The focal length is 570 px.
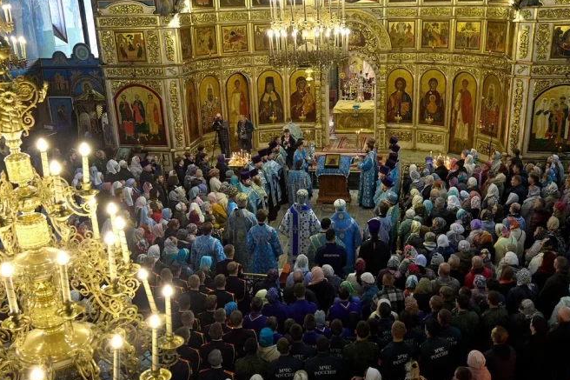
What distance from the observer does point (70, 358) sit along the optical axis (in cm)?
279

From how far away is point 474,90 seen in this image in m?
17.3

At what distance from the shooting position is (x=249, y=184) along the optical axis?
475 inches

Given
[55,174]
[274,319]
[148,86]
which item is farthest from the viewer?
[148,86]

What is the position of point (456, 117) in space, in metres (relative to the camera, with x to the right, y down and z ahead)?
(5.37, -2.25, 18.05)

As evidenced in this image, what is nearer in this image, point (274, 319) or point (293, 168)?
point (274, 319)

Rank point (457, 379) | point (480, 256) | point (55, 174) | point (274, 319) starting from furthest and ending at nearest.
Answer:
1. point (480, 256)
2. point (274, 319)
3. point (457, 379)
4. point (55, 174)

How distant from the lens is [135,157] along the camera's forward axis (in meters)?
13.8

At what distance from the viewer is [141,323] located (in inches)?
127

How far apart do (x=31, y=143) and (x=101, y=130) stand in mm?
2162

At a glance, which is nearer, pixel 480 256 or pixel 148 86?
pixel 480 256

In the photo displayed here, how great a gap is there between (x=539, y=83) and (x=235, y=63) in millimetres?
9291

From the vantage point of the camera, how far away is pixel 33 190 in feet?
8.76

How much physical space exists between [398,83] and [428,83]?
0.97 meters

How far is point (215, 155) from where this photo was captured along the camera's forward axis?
18832 mm

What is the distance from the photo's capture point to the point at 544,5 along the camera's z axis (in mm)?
14297

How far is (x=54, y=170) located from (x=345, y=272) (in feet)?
25.2

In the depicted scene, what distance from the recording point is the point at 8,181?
2.79m

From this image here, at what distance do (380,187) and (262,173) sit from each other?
280cm

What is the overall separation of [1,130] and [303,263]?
591cm

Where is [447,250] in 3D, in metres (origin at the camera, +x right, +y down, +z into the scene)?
(2.42, 0.91, 8.48)

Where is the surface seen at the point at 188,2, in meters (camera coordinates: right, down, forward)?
(-2.86, -5.54, 17.12)

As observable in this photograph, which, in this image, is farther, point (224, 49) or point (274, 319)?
point (224, 49)
